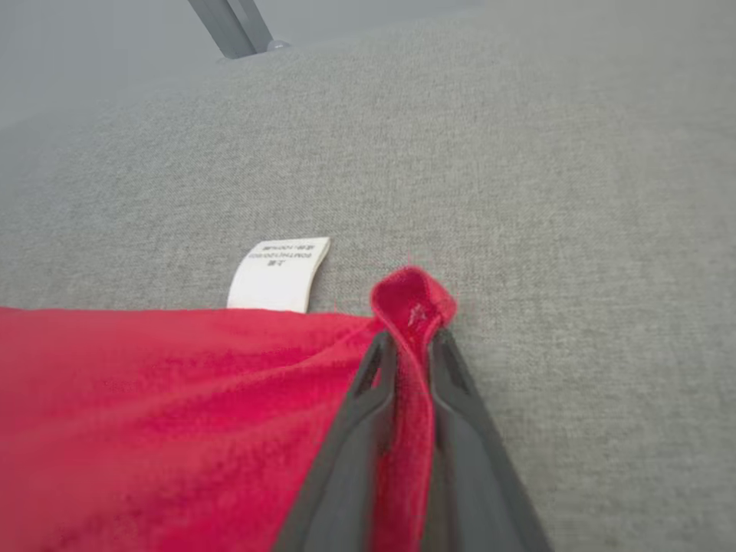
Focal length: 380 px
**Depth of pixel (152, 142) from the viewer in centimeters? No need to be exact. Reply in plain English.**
I'd say 20cm.

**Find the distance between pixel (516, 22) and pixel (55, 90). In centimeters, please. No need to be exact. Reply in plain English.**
About 72cm apart.

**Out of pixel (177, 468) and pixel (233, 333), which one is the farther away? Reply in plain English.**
Pixel (233, 333).

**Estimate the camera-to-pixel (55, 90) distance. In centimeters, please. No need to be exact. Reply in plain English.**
62cm.

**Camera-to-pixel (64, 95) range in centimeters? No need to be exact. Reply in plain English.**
63cm from the camera.

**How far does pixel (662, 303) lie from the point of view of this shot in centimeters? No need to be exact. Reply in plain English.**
Estimated at 9cm.

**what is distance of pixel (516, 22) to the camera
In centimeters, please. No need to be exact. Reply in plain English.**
I'd estimate 18cm.

